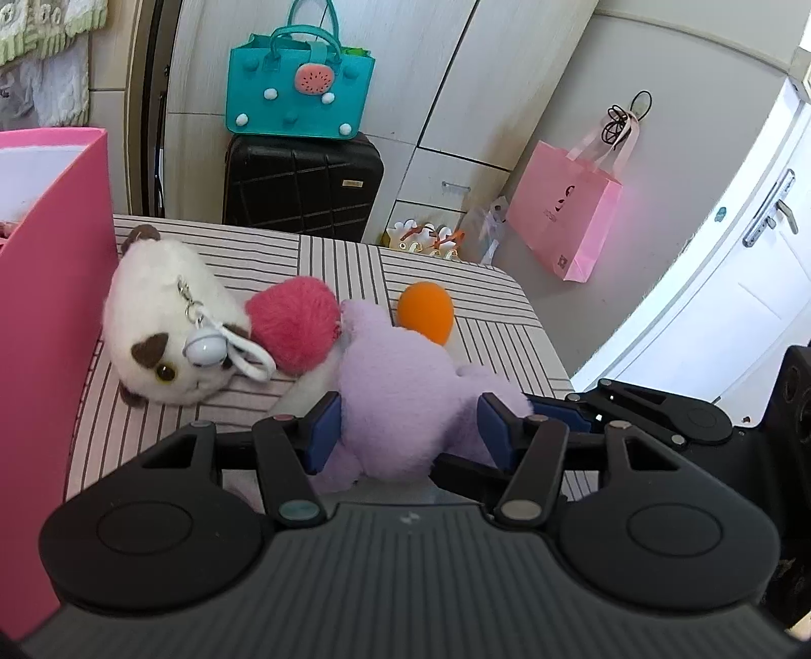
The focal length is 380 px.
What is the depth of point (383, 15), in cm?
66.7
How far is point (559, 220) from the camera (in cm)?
80.2
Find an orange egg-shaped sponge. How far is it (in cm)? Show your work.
Location: (426, 305)
Edge pixels: (400, 296), (453, 321)
Size in pixels = sqrt((453 - 400)^2 + (321 - 296)^2) = 59 px
Actual size ≈ 3.9 cm
Distance from the camera = focal length * actual size / size in pixels = 380 * 3.9 / 59 = 25.1 cm
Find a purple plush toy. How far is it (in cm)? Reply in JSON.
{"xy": [409, 406], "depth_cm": 14.7}
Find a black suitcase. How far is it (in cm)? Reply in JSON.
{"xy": [283, 184], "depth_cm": 71.5}
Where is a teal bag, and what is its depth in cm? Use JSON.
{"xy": [291, 87], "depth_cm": 60.9}
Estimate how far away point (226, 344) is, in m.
0.144
